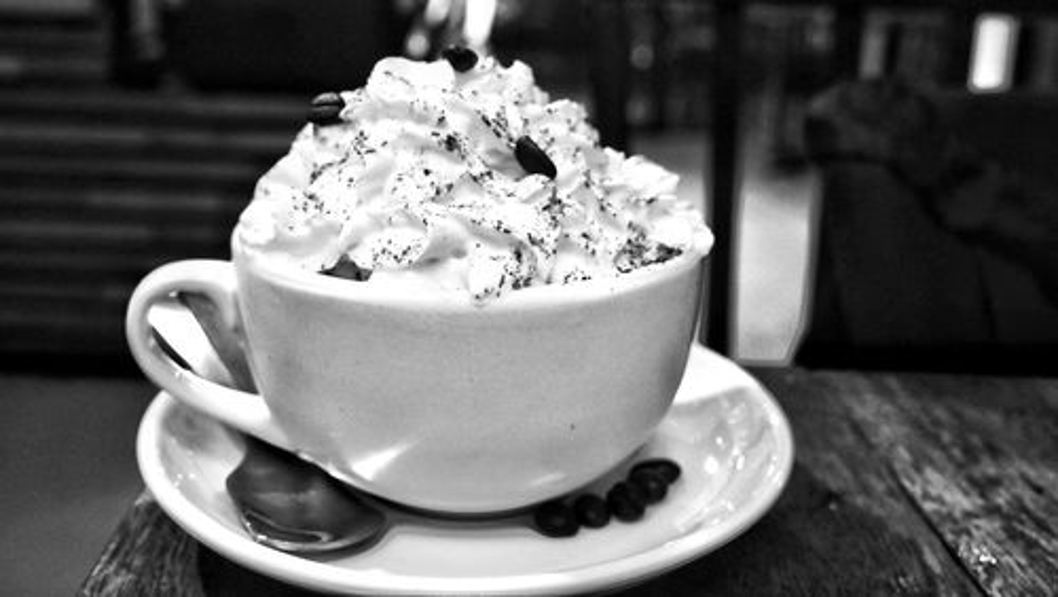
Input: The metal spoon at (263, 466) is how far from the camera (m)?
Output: Approx. 0.386 m
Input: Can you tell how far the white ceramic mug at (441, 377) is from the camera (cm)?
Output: Approx. 34.1 cm
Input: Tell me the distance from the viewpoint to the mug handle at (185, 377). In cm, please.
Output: Approx. 38.0 cm
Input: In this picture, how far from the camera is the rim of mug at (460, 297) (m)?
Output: Approx. 0.337 m
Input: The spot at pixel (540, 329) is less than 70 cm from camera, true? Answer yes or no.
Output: Yes
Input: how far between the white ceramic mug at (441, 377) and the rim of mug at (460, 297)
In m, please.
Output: Approx. 0.018 m
